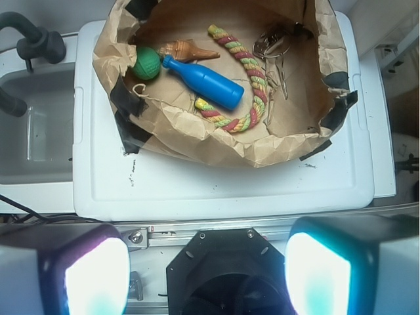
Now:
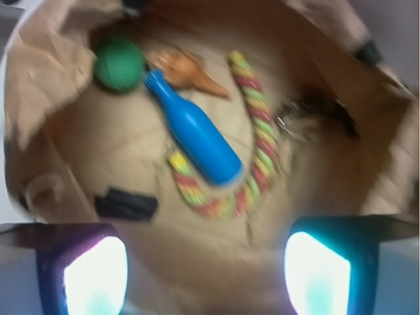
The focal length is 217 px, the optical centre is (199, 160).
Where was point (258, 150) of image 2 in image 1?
[252, 77]
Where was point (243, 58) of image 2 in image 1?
[217, 27]
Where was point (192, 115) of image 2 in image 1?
[200, 71]
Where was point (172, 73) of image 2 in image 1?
[177, 54]
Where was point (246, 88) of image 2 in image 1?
[227, 44]
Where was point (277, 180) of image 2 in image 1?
[274, 91]
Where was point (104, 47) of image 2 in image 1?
hidden
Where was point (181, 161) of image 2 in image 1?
[203, 102]
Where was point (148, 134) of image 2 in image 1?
[178, 98]
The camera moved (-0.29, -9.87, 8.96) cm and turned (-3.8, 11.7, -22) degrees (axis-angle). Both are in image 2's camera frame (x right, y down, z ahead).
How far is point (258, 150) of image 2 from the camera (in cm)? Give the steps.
In image 1: (252, 77)
Lens distortion: small
Without the rotation = (252, 77) rotated by (3.8, -11.7, 22) degrees = (238, 82)
Shift in y = 82 − 150 = -68 px
Pixels from centre = 82 − 160 = -78 px
Depth = (focal length × move down − pixels from centre × move ahead) / shift = (217 × (-9.87) − (-78) × 8.96) / (-68) = (-2141.79 − (-698.88)) / (-68) = -1442.91 / (-68) = 21.2 cm
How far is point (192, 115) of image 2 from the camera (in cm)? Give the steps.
In image 1: (200, 71)
Lens distortion: small
Without the rotation = (200, 71) rotated by (3.8, -11.7, 22) degrees = (193, 52)
Shift in y = 52 − 115 = -63 px
Pixels from centre = 52 − 160 = -108 px
Depth = (focal length × move down − pixels from centre × move ahead) / shift = (217 × (-9.87) − (-108) × 8.96) / (-63) = (-2141.79 − (-967.68)) / (-63) = -1174.11 / (-63) = 18.6 cm
